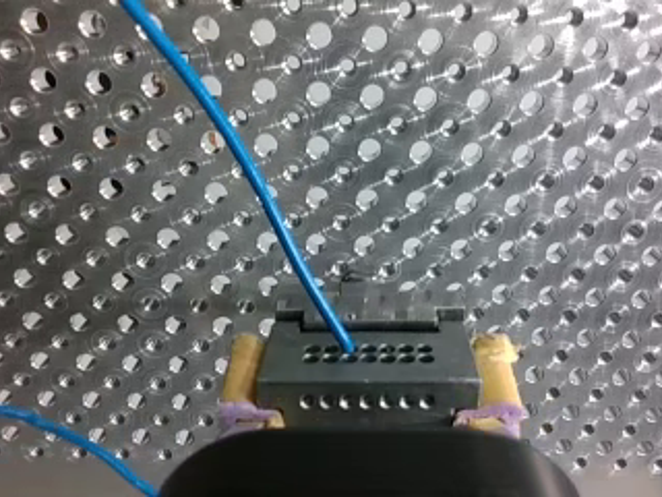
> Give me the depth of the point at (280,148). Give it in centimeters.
24.1cm
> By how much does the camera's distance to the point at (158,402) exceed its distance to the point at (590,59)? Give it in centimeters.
6.1cm
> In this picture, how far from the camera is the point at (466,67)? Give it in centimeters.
22.7cm
